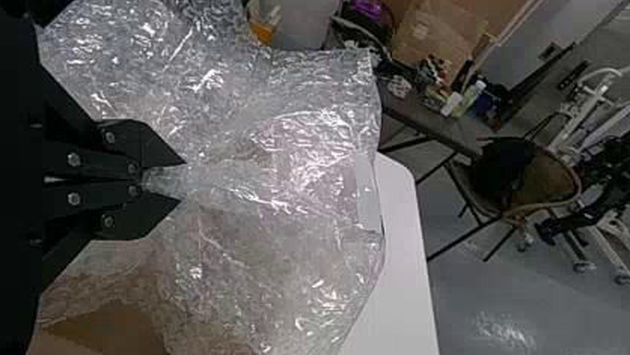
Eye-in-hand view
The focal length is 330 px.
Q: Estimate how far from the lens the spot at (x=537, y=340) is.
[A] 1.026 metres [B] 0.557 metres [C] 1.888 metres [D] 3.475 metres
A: C
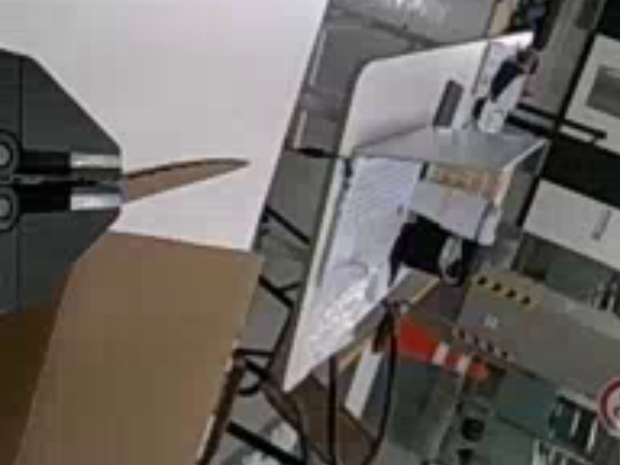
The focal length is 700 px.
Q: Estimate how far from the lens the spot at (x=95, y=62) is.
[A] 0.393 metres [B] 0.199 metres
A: A
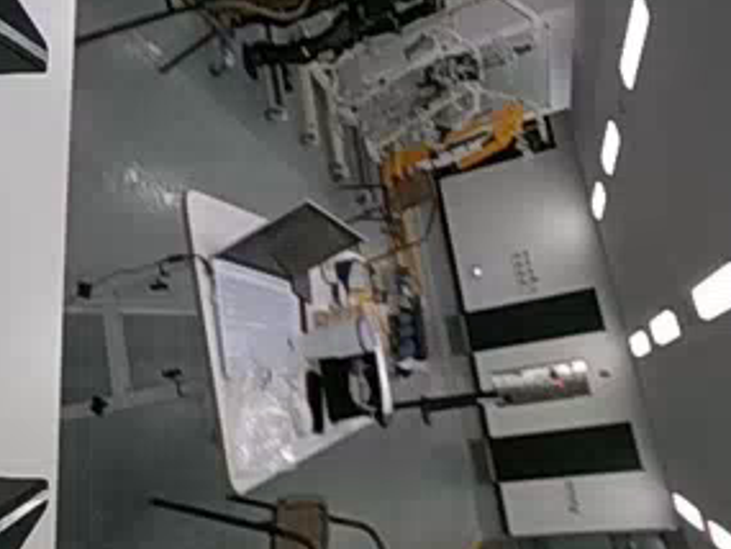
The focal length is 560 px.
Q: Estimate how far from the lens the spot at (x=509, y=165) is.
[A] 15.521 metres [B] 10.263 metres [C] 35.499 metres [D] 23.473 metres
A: B
